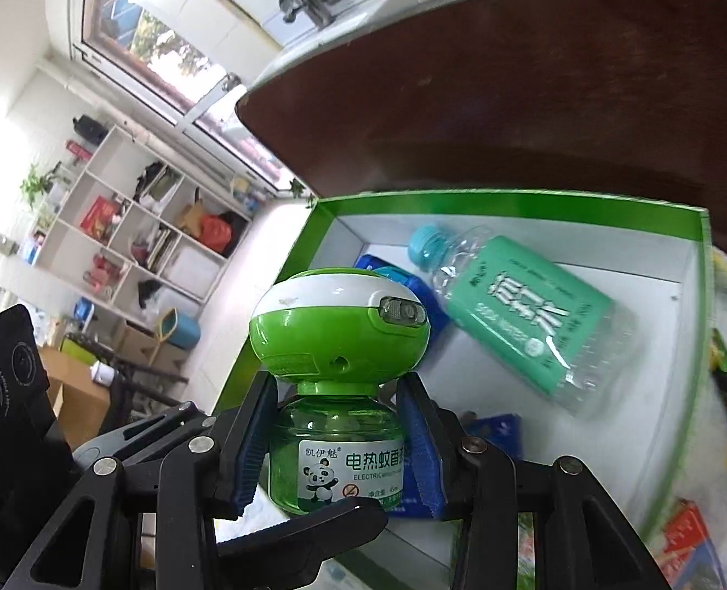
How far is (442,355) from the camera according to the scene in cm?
20.8

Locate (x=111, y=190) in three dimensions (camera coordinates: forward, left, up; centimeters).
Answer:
(151.5, 147.0, 62.5)

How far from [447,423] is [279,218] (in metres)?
2.026

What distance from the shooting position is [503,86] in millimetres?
108

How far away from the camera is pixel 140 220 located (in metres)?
1.690

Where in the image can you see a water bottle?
[520, 314]

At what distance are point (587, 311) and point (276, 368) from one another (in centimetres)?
12.3

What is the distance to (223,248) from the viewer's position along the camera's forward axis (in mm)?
2100

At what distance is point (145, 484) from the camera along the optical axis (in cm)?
5.9

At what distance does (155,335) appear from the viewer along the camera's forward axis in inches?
71.90

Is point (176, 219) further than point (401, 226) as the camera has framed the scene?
Yes

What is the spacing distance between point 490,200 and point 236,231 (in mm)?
2225

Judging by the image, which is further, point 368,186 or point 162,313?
point 162,313

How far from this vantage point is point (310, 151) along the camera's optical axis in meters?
0.241

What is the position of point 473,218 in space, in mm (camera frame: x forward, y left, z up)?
(180, -62, 43)

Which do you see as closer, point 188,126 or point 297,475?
point 297,475

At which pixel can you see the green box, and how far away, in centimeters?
(503, 204), 15.7 centimeters

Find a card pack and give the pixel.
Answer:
[690, 549]

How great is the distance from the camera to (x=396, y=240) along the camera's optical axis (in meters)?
0.259

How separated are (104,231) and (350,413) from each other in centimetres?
213.5

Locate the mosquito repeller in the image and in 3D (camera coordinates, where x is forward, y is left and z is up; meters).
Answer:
(339, 325), at (0.096, 0.007, -0.009)
